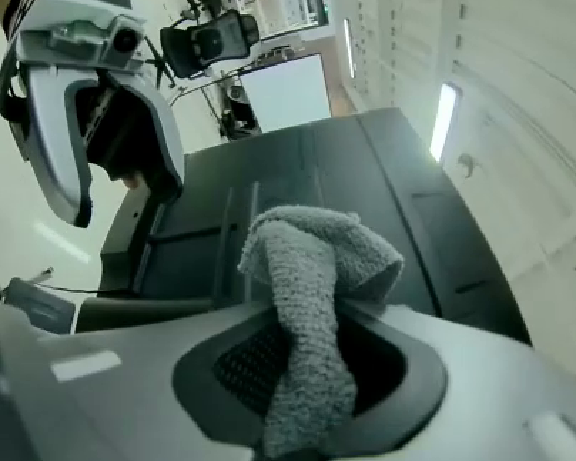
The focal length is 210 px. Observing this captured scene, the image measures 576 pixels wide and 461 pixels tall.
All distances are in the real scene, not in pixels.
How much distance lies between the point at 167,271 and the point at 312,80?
7.612ft

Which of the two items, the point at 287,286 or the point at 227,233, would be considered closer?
the point at 287,286

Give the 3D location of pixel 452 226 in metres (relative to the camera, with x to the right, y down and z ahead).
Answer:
(0.241, 0.003, 0.266)

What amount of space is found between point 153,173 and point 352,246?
14.6 centimetres

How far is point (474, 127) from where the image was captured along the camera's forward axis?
133.3cm

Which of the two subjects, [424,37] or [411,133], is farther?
[424,37]

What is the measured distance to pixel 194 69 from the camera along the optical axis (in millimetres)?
1760

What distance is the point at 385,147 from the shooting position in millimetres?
367

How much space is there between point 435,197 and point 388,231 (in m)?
0.109

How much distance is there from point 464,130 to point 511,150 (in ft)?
2.028

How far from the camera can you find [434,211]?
282mm

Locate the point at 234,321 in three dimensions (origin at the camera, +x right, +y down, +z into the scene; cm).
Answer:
(-2.0, 3.5, 8.1)

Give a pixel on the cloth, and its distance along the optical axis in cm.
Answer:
(310, 279), 9.4 cm

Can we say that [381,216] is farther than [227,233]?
Yes

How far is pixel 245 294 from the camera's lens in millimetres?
202

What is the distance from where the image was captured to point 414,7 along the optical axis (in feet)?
4.310

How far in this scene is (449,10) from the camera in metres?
0.848

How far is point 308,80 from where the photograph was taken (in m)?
1.914
